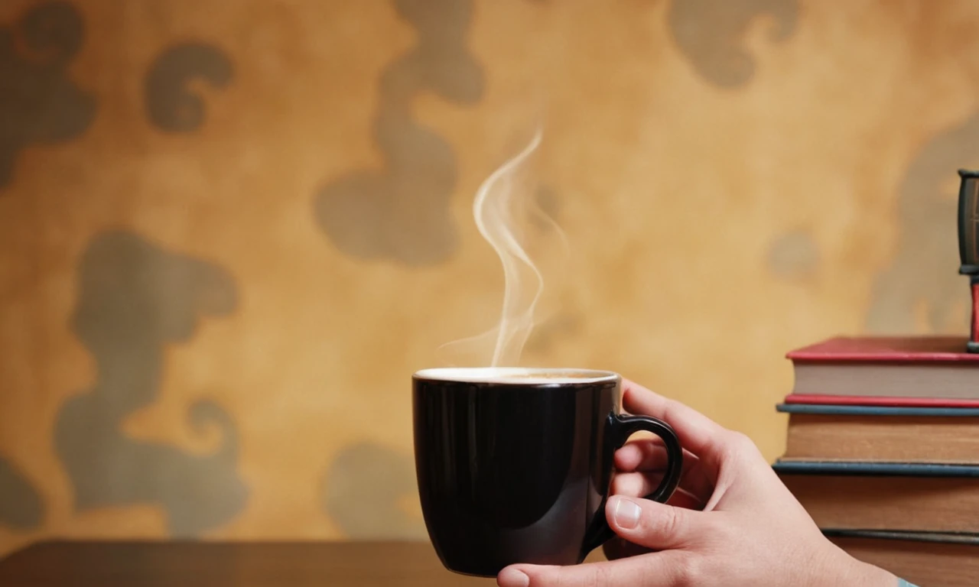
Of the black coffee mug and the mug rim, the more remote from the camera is the mug rim.
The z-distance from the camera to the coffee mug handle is twenty-one inches.
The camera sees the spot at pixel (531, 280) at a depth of thirty-one inches.
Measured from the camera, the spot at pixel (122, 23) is thirty inches away.
